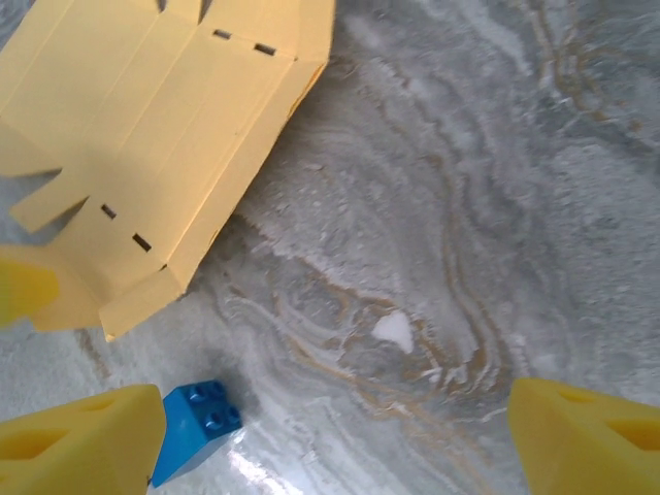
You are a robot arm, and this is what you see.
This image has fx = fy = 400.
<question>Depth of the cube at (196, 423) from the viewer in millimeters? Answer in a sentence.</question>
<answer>In camera coordinates, the cube at (196, 423) has a depth of 191 mm.</answer>
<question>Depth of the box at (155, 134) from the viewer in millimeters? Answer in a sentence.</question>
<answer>In camera coordinates, the box at (155, 134) has a depth of 277 mm.</answer>
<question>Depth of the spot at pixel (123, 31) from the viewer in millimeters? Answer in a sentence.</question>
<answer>In camera coordinates, the spot at pixel (123, 31) has a depth of 310 mm.</answer>
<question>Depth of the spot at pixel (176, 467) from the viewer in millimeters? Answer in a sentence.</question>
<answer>In camera coordinates, the spot at pixel (176, 467) has a depth of 192 mm.</answer>
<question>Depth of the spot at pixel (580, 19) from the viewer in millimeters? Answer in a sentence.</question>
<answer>In camera coordinates, the spot at pixel (580, 19) has a depth of 204 mm.</answer>
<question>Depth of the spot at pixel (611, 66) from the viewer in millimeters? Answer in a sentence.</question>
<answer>In camera coordinates, the spot at pixel (611, 66) has a depth of 195 mm.</answer>
